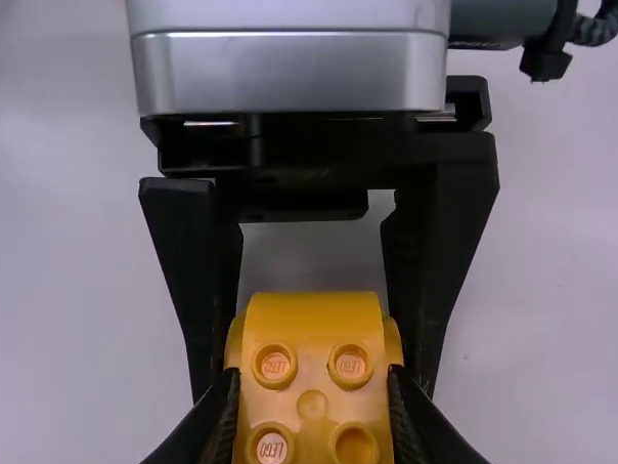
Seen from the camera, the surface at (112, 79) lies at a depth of 10.4 inches.
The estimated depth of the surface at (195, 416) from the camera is 2.7 inches.
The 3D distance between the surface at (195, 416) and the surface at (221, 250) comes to 1.9 inches.
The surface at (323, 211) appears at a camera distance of 5.5 inches.
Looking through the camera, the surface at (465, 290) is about 6.6 inches away.
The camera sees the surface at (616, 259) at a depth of 6.9 inches.
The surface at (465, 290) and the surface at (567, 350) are 1.7 inches apart.
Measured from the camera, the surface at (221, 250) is 4.3 inches away.
